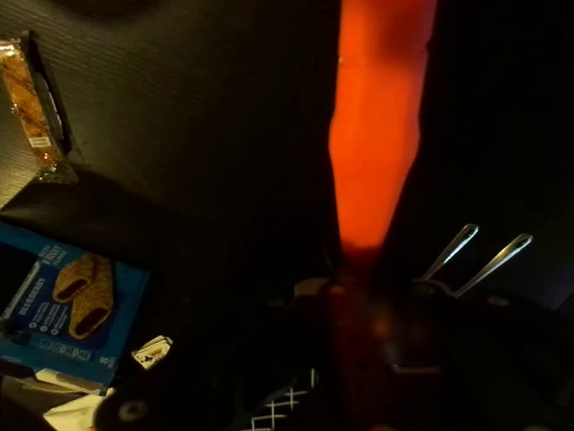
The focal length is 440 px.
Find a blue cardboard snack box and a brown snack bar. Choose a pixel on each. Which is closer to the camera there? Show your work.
Blue cardboard snack box: at (37, 306), depth ≈ 48.6 cm
Brown snack bar: at (26, 99), depth ≈ 43.9 cm
Comparison: 43.9 < 48.6
Closer: brown snack bar
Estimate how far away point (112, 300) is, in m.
0.530
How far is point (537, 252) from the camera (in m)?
0.589
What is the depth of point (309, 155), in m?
0.502
